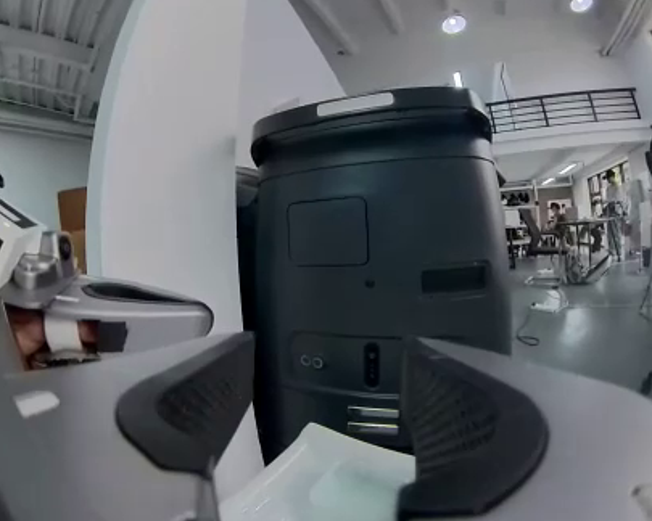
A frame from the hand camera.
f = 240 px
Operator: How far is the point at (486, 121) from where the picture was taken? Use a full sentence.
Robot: From the lens, the point at (486, 121) is about 33.3cm away.
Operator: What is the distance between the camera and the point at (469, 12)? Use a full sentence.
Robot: The point at (469, 12) is at a depth of 279.2cm.
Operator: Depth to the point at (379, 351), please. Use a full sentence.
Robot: The distance between the lens and the point at (379, 351) is 43.6cm.
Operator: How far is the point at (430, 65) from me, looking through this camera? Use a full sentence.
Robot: From the look of it, the point at (430, 65) is 426.3cm from the camera.
